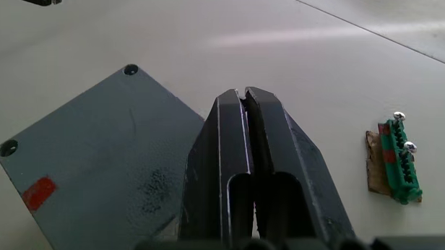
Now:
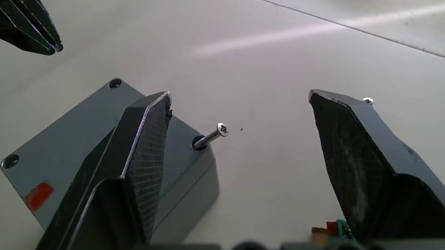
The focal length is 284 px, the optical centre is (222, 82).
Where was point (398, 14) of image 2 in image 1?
[426, 24]
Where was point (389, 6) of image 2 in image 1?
[416, 16]
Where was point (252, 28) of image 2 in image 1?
[272, 23]
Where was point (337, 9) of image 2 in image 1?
[362, 12]
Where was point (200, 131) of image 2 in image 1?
hidden
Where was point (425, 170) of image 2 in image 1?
on the gripper
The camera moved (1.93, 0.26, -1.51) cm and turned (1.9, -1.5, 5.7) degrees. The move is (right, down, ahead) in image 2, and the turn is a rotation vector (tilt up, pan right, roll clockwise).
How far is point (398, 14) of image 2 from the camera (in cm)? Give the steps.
Same point in image 1: (426, 24)
Lens distortion: small
Without the rotation = (426, 24) rotated by (-1.9, 1.5, -5.7) degrees = (429, 12)
Disparity in x = 429 - 398 = 31 px
Pixels from centre = 429 - 222 = 207 px
Depth = (focal length * move right - pixels from centre * move ahead) / disparity = (284 * 1.93 - 207 * (-1.51)) / 31 = (548.12 - (-312.57)) / 31 = 860.69 / 31 = 27.8 cm
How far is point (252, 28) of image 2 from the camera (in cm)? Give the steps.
Same point in image 1: (272, 23)
Lens distortion: small
Without the rotation = (272, 23) rotated by (-1.9, 1.5, -5.7) degrees = (274, 27)
Disparity in x = 274 - 252 = 22 px
Pixels from centre = 274 - 222 = 52 px
Depth = (focal length * move right - pixels from centre * move ahead) / disparity = (284 * 1.93 - 52 * (-1.51)) / 22 = (548.12 - (-78.52)) / 22 = 626.64 / 22 = 28.5 cm
